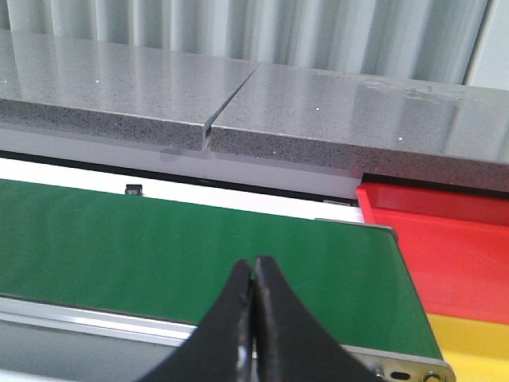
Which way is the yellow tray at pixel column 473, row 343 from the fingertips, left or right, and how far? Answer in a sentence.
Lining my fingers up with the yellow tray at pixel column 473, row 343 takes a sideways move of 0.180 m to the right.
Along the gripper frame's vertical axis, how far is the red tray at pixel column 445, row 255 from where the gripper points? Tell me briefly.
Move the gripper 0.171 m down.
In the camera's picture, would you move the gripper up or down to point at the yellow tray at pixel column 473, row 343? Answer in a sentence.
Aiming the end effector at the yellow tray at pixel column 473, row 343 requires, in the camera image, a move down.
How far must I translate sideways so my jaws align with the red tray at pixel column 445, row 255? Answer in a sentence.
To be in line with the red tray at pixel column 445, row 255, the fingertips should slide 0.221 m to the right.
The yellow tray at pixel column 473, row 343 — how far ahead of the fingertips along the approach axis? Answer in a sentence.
The axial distance from the jaws to the yellow tray at pixel column 473, row 343 is 0.164 m.
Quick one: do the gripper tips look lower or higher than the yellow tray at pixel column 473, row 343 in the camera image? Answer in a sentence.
In the camera image, the gripper tips appear higher than the yellow tray at pixel column 473, row 343.
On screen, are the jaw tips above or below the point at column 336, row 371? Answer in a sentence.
The jaw tips appear above the point at column 336, row 371 in the photo.
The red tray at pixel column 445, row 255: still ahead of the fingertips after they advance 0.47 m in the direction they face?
no
